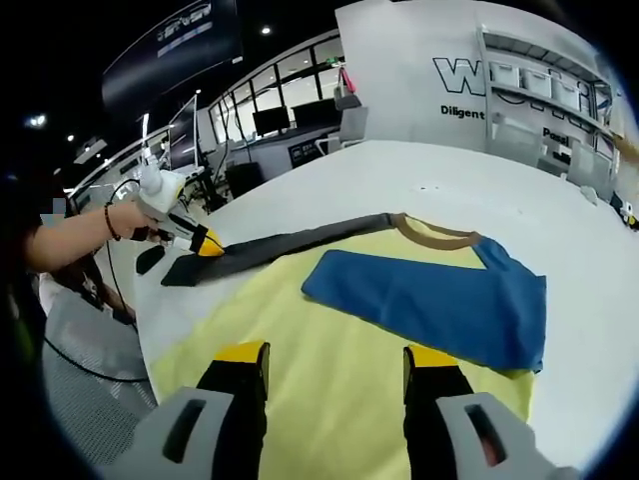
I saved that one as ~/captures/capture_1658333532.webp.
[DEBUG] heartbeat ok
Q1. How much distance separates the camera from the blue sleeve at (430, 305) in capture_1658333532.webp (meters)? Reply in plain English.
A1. It's 0.193 meters away.

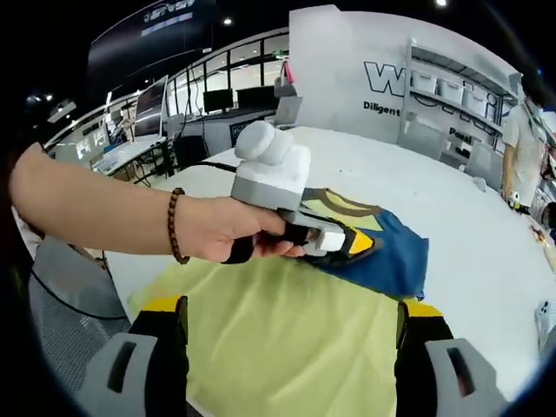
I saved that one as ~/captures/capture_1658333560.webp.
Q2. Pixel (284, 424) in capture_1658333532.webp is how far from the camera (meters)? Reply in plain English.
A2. I'd estimate 0.126 meters.

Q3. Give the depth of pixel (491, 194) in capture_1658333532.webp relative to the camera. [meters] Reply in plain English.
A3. Pixel (491, 194) in capture_1658333532.webp sits about 0.369 meters away.

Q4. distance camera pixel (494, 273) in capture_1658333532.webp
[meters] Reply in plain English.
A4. Estimated at 0.202 meters.

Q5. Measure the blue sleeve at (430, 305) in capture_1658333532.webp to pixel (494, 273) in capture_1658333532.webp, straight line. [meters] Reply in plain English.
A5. Around 0.104 meters, point to point.

